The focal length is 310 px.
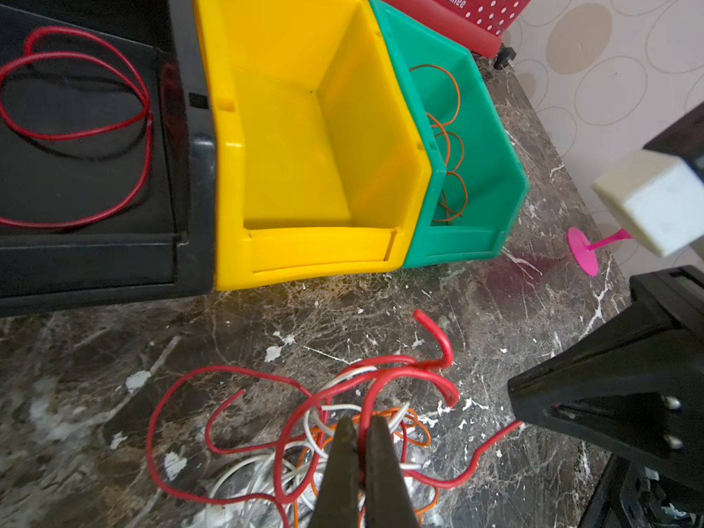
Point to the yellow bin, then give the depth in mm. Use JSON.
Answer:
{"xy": [352, 105], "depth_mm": 231}

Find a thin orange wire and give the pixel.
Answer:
[458, 101]

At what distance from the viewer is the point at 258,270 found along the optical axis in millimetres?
154

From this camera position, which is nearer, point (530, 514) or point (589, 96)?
point (530, 514)

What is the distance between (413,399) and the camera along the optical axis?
0.217 metres

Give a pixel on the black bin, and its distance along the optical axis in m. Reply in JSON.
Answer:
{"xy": [66, 267], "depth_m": 0.114}

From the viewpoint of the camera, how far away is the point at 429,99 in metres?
0.305

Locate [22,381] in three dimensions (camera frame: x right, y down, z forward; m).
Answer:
(-0.132, 0.044, 0.126)

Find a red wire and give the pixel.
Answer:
[66,223]

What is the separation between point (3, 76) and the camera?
0.508 ft

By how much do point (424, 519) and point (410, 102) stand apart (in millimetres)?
247

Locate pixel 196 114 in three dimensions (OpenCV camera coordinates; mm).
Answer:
(-59, -53, 117)

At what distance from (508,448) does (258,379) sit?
0.210 meters

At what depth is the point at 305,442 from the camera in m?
0.170

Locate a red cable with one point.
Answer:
[406,370]

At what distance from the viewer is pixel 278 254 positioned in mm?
158

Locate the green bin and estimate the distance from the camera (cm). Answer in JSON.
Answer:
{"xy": [489, 144], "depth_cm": 26.6}

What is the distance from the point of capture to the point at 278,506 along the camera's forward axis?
0.150 meters

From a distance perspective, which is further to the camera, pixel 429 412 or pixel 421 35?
pixel 421 35

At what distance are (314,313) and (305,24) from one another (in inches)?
7.47

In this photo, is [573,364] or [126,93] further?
[126,93]

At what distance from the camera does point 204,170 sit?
11.9cm

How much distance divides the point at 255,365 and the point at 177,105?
12.4 cm
